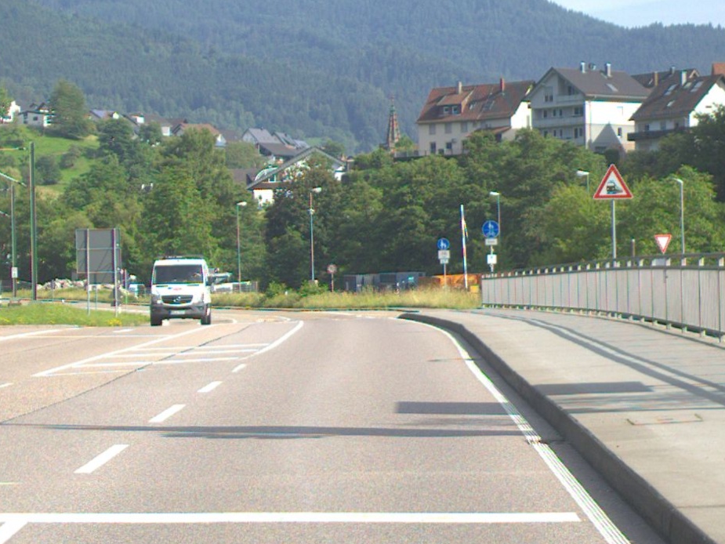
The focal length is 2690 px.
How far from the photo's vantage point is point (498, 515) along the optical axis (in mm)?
15795

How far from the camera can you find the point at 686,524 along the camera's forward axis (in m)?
14.1

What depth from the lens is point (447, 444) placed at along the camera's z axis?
21.6 meters

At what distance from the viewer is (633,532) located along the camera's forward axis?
14.8 metres

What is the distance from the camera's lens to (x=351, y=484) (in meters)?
17.9

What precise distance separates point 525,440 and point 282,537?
7.40m

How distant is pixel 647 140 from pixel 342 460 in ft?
124

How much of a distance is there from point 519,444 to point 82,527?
696 centimetres

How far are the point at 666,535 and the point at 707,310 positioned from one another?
26408mm

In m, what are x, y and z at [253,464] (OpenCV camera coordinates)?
(-0.80, 1.40, 19.62)

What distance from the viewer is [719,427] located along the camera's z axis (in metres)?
20.0

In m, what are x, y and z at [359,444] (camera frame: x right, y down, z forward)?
(-0.03, 1.38, 21.65)

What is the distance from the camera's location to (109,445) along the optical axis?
2183 cm

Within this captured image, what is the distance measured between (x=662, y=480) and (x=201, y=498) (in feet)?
9.72

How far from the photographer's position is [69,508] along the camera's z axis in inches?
639

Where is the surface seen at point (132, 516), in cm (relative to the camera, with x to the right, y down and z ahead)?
(-135, 143, 1572)

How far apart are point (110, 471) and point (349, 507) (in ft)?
10.6

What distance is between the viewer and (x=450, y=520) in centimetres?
1548
